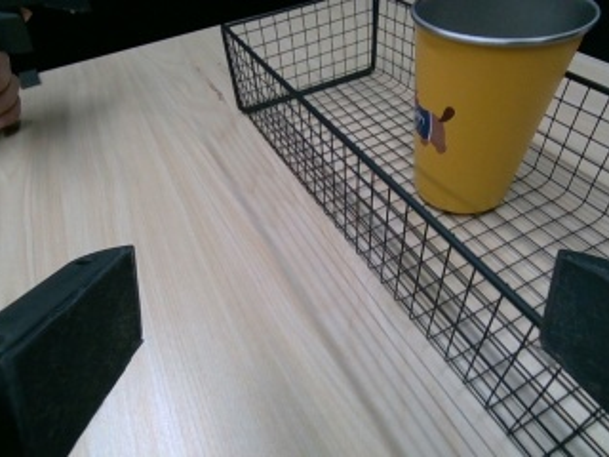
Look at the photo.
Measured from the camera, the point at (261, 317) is 0.226 m away.
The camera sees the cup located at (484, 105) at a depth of 0.200 m.
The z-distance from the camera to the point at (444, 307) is 0.222 m.
